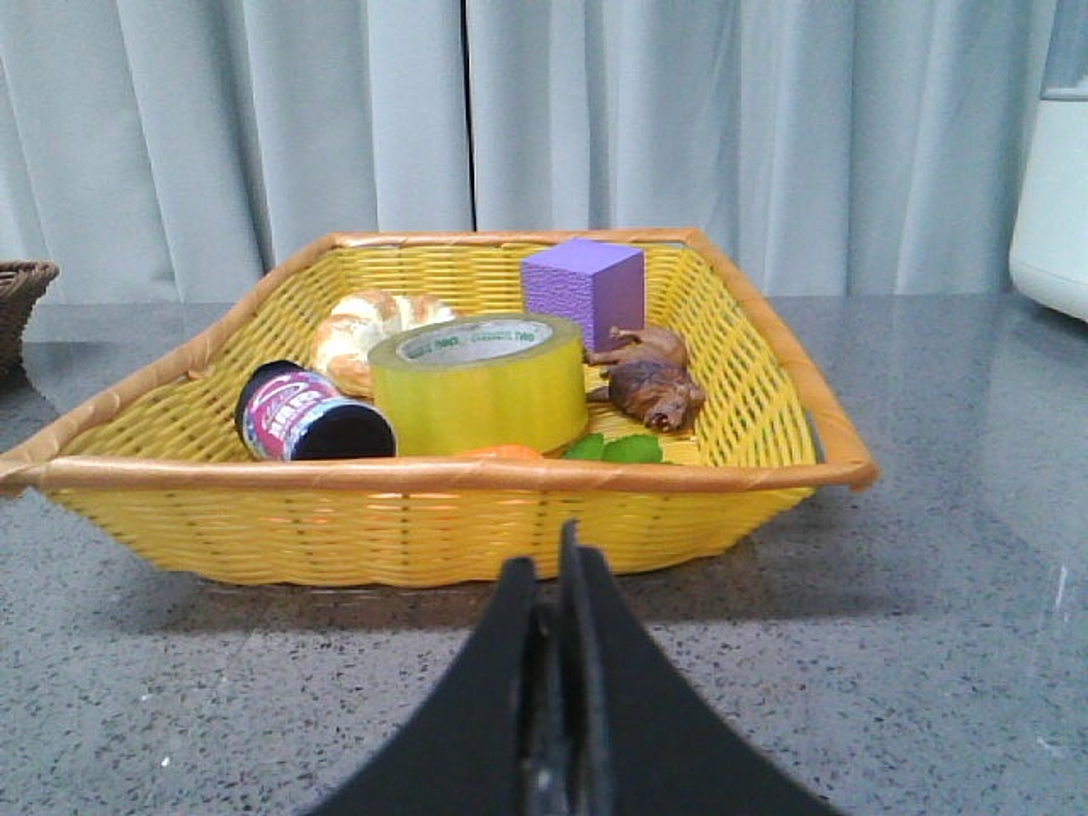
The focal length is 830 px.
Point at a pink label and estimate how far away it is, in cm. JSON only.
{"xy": [306, 415], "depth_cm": 34.9}
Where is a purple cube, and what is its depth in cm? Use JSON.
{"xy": [583, 289], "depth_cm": 52.1}
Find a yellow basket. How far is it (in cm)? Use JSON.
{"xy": [425, 512], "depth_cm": 27.6}
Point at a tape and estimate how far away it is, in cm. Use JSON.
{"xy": [478, 383], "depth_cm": 38.2}
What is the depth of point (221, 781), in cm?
23.2
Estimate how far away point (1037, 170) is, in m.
0.626
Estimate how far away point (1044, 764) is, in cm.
22.8
